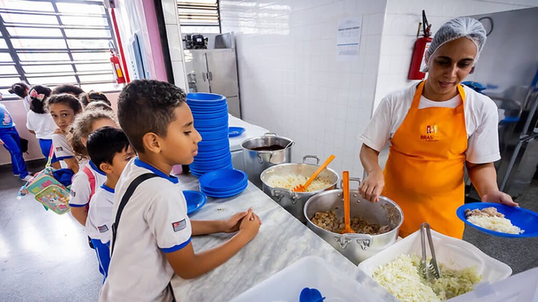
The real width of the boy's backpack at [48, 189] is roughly 26.4 centimetres.
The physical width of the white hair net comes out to 24.4 centimetres.
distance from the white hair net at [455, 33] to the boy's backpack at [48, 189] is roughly 203.6 centimetres
